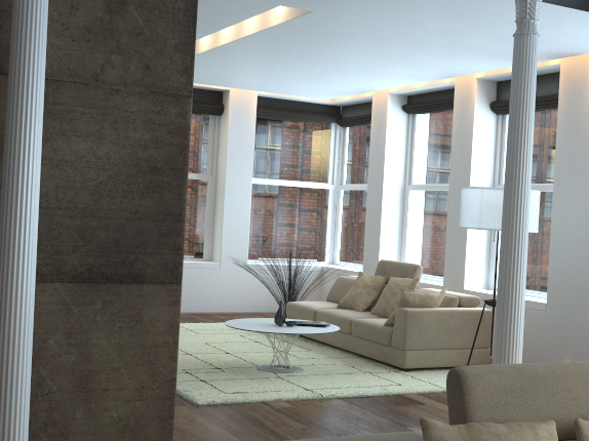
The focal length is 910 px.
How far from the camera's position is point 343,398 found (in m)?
7.02

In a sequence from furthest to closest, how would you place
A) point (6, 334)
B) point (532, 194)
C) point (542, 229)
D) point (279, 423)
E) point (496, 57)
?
point (542, 229) → point (496, 57) → point (532, 194) → point (279, 423) → point (6, 334)

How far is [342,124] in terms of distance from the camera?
43.0 feet

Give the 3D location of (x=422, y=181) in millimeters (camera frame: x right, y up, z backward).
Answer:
(1614, 499, -11415)

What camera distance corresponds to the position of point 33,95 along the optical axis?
4282 millimetres

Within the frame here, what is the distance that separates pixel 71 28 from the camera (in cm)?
464

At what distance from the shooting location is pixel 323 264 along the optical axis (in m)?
13.3

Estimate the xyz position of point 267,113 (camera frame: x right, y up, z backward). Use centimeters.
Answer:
(-37, 149, -1270)

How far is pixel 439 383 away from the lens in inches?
305

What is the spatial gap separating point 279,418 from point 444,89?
5.83m

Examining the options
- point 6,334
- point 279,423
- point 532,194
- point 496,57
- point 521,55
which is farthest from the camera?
point 496,57

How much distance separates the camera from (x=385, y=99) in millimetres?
11606

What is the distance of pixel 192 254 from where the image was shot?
12.5 meters

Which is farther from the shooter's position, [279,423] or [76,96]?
[279,423]

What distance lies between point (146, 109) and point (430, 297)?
436 cm

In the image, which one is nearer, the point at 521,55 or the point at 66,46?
the point at 66,46

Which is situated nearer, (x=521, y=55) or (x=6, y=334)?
(x=6, y=334)

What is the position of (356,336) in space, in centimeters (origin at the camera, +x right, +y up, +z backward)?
(62, -116, -906)

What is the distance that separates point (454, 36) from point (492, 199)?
4.70 ft

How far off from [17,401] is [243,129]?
8.35 m

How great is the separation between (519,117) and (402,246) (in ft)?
20.4

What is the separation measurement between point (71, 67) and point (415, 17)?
10.9 feet

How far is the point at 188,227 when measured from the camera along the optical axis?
12.4 meters
